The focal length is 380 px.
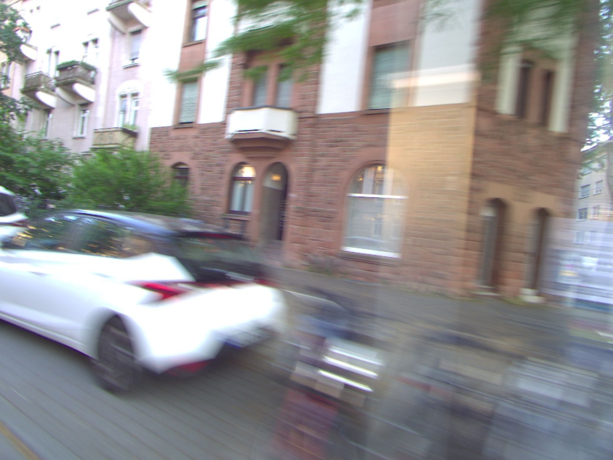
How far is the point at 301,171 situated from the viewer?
13.5 metres

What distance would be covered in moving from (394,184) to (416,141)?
11425 millimetres

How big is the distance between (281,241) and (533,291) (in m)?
9.26

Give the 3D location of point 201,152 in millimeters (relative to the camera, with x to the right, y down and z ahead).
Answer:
(-4533, -3215, 16740)

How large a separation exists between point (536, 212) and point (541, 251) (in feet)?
4.26

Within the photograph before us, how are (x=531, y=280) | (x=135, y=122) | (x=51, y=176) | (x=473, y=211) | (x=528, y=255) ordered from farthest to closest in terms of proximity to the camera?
(x=135, y=122), (x=51, y=176), (x=531, y=280), (x=528, y=255), (x=473, y=211)

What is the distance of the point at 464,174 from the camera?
10.4 meters

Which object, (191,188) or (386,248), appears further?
(191,188)

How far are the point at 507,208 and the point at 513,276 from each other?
200 centimetres

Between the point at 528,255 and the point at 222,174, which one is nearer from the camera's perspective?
the point at 528,255

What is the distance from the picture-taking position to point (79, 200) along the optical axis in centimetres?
1233

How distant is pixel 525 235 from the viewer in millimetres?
11322

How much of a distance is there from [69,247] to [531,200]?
12059mm

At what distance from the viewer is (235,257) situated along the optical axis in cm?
445

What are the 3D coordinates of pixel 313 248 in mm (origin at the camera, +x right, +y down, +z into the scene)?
(252, 602, 13042)

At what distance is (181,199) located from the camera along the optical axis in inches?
635

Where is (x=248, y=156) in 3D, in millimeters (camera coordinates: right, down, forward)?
(-2196, -2701, 14728)

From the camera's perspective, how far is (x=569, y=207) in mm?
12088

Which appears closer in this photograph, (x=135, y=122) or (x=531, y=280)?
(x=531, y=280)

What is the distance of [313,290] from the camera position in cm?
947

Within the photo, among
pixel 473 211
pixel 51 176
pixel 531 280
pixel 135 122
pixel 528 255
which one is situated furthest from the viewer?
pixel 135 122

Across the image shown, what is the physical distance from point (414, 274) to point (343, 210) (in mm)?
3120

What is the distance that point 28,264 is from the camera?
3.93 m
